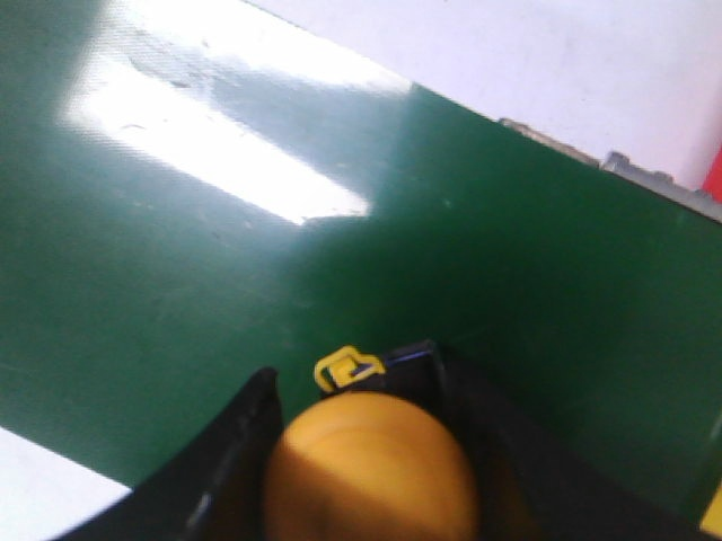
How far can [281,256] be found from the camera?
167 millimetres

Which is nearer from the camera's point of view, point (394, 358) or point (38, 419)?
point (394, 358)

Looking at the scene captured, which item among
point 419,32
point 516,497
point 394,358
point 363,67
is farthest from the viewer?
point 419,32

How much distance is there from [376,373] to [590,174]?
0.097m

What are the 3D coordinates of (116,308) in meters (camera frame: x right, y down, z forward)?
(-0.073, 0.015, 0.169)

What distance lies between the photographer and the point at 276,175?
0.166 metres

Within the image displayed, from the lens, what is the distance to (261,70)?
0.165m

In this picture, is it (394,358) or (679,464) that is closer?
(394,358)

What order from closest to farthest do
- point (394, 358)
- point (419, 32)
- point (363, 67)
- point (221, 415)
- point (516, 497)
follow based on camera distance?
1. point (516, 497)
2. point (221, 415)
3. point (394, 358)
4. point (363, 67)
5. point (419, 32)

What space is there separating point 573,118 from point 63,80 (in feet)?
0.614

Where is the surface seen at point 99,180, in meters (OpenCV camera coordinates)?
(-0.077, -0.023, 0.167)

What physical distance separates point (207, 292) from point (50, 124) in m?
0.068

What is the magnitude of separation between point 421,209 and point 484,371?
0.053 m

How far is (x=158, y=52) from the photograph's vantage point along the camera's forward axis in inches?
6.51

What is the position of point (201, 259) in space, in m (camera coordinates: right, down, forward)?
(-0.047, 0.001, 0.168)

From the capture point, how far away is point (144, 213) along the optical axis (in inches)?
6.59

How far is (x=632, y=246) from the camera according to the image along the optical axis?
0.166 meters

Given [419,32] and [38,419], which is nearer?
[38,419]

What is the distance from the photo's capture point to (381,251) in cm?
16.7

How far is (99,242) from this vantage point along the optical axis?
168 mm

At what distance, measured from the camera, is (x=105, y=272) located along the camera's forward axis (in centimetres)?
16.8

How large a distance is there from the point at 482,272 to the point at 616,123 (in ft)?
0.364

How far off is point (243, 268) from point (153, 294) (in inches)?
1.10
